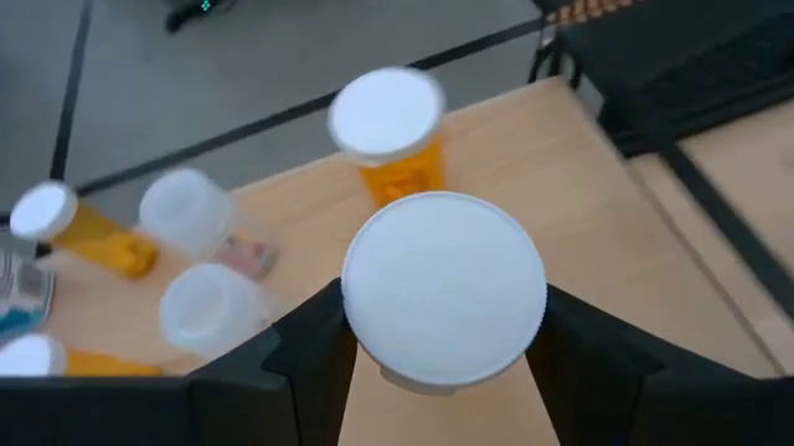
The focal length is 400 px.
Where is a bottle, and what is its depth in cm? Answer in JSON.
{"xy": [53, 218], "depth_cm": 16.8}
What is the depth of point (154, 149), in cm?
168.8
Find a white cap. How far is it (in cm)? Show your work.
Pixel: (387, 107)
Opposite edges: (329, 130), (442, 99)
Size in pixels = √((442 - 329)² + (130 - 99)²) = 117 px
Actual size ≈ 4.5 cm
Distance from the camera = focal length · actual size / size in pixels = 400 · 4.5 / 117 = 15.4 cm
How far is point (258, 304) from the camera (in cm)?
15.8
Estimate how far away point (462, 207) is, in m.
0.093
